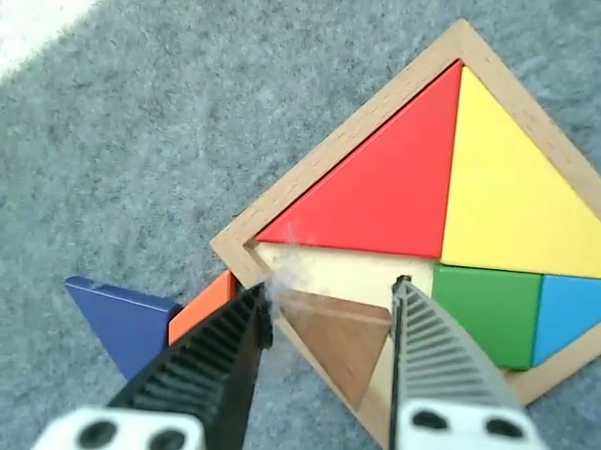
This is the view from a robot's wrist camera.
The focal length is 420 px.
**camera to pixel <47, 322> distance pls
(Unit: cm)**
18.6 cm

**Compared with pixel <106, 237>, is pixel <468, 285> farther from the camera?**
no

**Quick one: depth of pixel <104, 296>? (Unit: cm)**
16.9 cm

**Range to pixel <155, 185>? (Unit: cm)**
17.2 cm

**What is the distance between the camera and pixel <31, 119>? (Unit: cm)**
17.7 cm

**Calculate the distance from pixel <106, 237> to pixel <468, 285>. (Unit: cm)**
14.3 cm

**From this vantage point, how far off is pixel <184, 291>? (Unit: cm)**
17.5 cm

